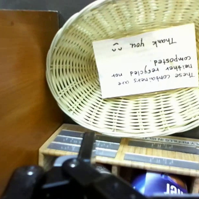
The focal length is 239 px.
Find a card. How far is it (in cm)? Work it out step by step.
Location: (147, 60)
Edge pixels: (96, 67), (196, 54)
Apparent size = √((196 − 96)² + (67 − 54)²) = 101 px
Physical size ≈ 12.6 cm
Distance from the camera = focal length × physical size ÷ apparent size = 239 × 12.6 ÷ 101 = 29.8 cm
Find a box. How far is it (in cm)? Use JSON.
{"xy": [158, 153], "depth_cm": 29.9}
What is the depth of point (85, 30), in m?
0.287
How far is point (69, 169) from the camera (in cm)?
11.0
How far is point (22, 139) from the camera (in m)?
0.257
